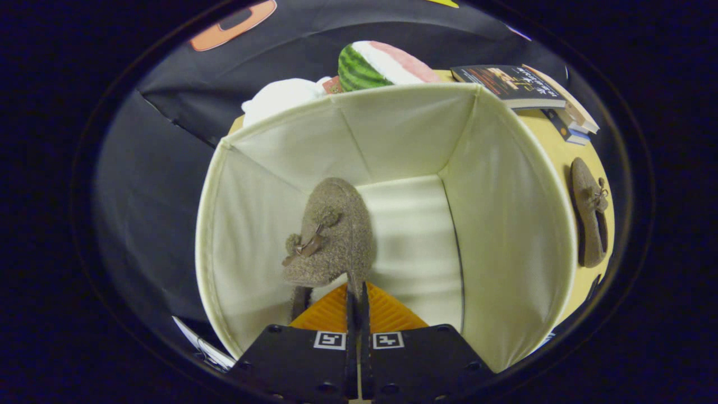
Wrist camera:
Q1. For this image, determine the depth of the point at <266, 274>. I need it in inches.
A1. Approximately 5.7 inches.

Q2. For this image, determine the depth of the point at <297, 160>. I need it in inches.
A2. Approximately 6.5 inches.

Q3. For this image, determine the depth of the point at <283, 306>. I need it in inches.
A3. Approximately 5.9 inches.

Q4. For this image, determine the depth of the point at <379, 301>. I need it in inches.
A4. Approximately 4.0 inches.

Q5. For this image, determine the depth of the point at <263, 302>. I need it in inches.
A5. Approximately 4.9 inches.

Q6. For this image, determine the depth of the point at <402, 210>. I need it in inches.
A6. Approximately 9.0 inches.

